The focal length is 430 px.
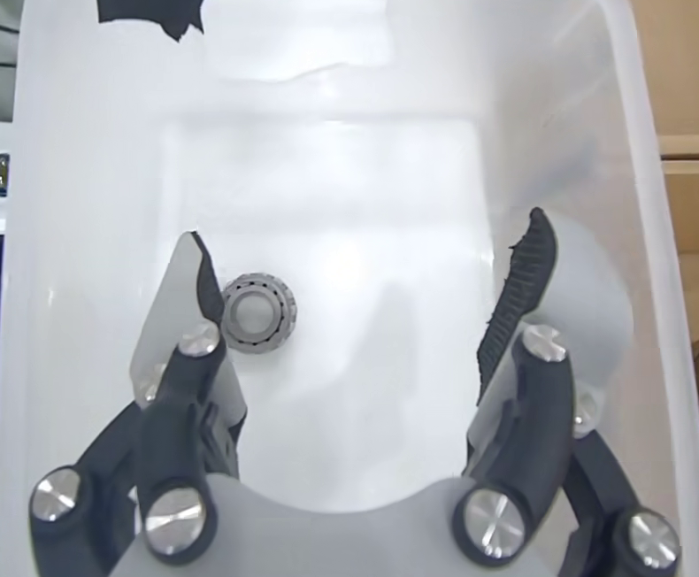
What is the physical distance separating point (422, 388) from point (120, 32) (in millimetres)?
198

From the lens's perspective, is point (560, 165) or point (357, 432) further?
point (357, 432)

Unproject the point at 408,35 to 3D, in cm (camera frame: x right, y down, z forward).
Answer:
(2.2, -9.9, 15.2)

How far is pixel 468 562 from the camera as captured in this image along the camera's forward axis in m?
0.058

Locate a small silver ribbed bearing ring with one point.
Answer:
(258, 311)

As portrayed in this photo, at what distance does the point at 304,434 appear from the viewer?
20.9cm

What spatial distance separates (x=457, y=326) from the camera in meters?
0.217

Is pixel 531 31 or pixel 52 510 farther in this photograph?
pixel 531 31

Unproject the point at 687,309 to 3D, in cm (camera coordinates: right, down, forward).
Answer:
(18.6, 1.3, 22.5)

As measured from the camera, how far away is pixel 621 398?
14.5 centimetres

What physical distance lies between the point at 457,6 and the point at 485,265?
12.5 centimetres

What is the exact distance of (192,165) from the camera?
0.679 feet

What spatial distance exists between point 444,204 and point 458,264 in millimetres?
32

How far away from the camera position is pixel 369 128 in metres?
0.216

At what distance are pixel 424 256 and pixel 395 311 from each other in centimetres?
3.2

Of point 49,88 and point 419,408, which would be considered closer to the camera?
point 49,88

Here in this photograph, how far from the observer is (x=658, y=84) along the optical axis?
0.229m

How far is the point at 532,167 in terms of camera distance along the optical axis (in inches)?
7.33
